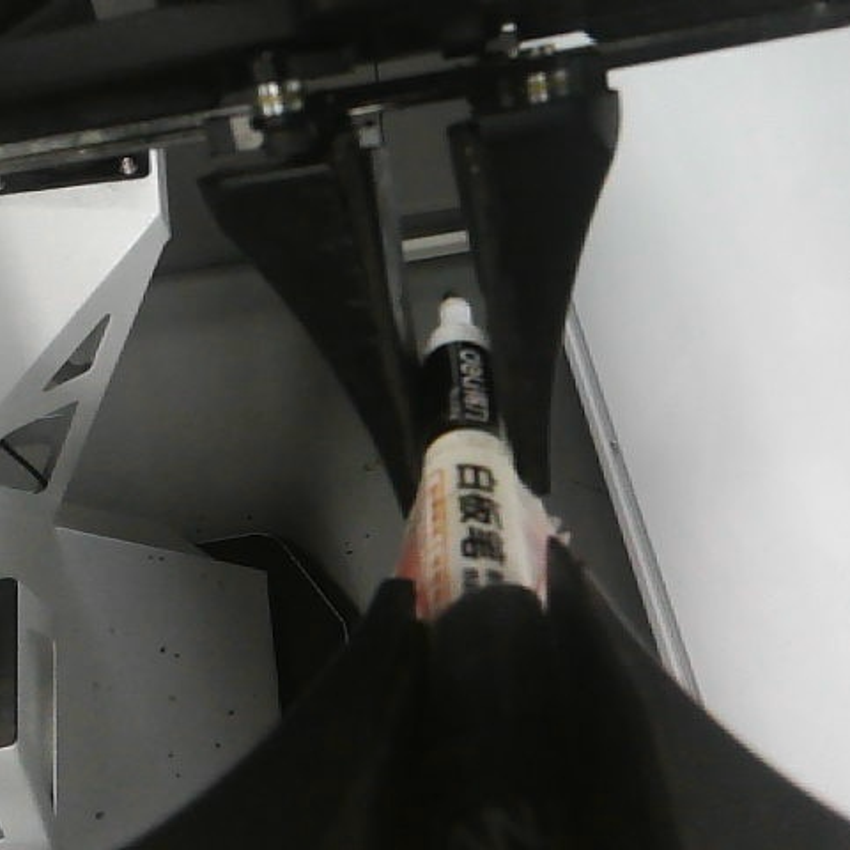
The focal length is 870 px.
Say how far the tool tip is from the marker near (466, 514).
1.8 cm

